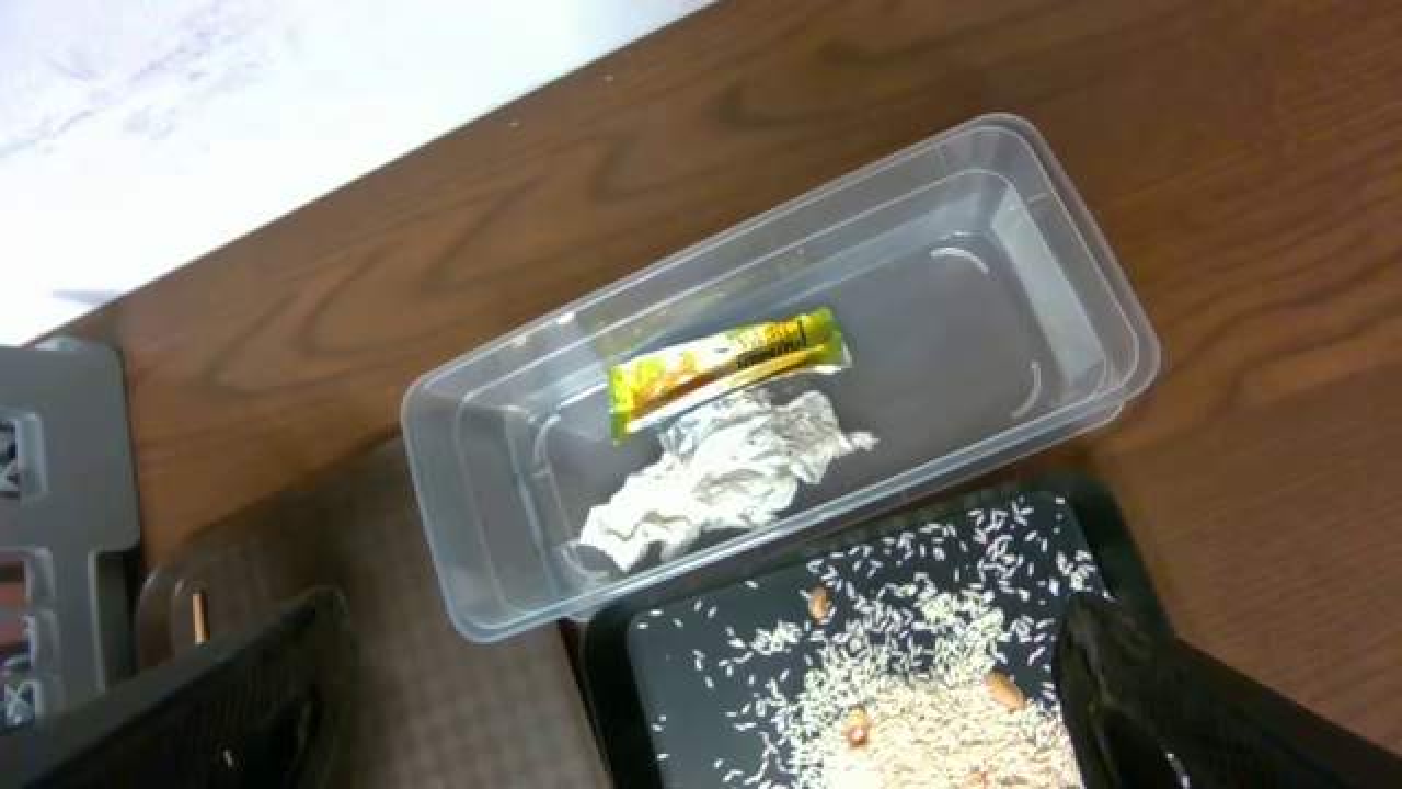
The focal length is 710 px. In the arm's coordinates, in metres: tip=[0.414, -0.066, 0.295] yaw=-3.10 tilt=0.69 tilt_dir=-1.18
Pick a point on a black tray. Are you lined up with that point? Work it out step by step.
Black tray: at (713, 588)
Going straight down, the gripper lands at: (853, 572)
Gap right in the image ≈ -0.076 m
Gap up in the image ≈ -0.009 m
Image right, in the arm's axes = (cos(yaw), sin(yaw)) = (cos(-3.10), sin(-3.10)) = (-0.999, -0.042)
Image up, in the arm's axes = (-sin(yaw), cos(yaw)) = (0.042, -0.999)
Move = gap right · image right + gap up · image up = -0.076 · (-0.999, -0.042) + (-0.009) · (0.042, -0.999) = (0.076, 0.012) m
Goal = tip + move = (0.414, -0.066) + (0.076, 0.012) = (0.490, -0.054) m
Length of the move = √(0.076² + 0.012²) = 0.077 m
Lined up (within 0.02 m)? 0.077 ≥ 0.02, so no
